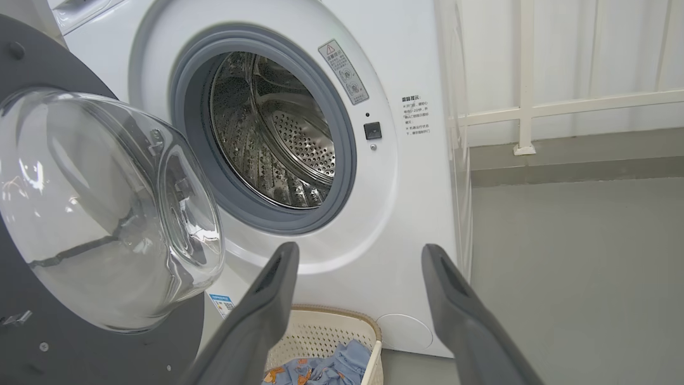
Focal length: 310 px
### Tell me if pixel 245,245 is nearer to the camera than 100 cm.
yes

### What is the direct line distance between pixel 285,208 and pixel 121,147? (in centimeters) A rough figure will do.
30 cm

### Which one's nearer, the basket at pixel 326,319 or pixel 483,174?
the basket at pixel 326,319

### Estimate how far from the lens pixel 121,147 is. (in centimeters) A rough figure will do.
33 cm

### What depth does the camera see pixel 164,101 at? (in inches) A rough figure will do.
20 in

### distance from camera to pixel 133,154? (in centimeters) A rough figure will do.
34 cm

